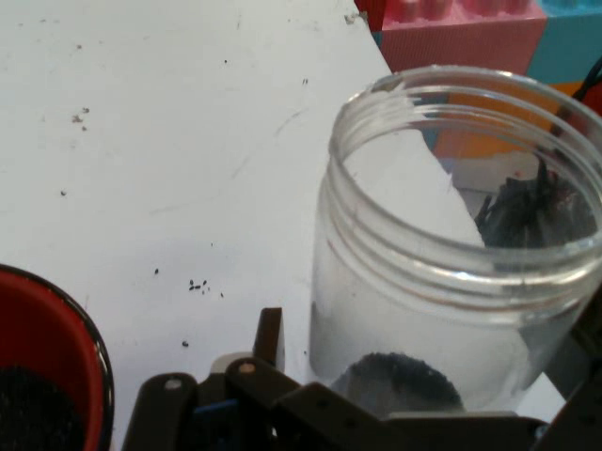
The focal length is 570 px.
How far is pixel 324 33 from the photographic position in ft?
1.58

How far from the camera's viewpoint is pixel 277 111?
41.3 cm

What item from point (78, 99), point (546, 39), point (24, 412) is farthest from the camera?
point (546, 39)

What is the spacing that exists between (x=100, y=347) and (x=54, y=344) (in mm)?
35

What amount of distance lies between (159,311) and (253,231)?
7.3 cm

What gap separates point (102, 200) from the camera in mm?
352

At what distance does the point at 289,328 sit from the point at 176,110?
197 millimetres

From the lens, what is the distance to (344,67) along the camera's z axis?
451 mm

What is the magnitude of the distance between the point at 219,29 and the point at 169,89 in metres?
0.09

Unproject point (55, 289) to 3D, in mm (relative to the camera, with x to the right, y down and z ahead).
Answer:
(-101, 26, 236)

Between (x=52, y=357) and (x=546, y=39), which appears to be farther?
(x=546, y=39)

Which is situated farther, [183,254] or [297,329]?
[183,254]

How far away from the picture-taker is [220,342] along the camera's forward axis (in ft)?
0.95

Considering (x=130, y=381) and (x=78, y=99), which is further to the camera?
(x=78, y=99)

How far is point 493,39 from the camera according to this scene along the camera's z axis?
1.00m

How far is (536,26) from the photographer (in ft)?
3.27

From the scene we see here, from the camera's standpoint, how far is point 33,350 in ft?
0.83

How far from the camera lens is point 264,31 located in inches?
18.95

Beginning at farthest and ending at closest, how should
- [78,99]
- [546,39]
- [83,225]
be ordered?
[546,39], [78,99], [83,225]

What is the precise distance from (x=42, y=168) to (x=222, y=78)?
0.15 meters

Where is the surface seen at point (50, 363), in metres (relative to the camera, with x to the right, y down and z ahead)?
(-0.109, 0.060, 0.251)

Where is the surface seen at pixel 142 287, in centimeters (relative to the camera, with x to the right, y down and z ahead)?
(-8.6, 3.4, 31.1)

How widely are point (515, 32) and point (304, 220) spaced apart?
2.695 ft
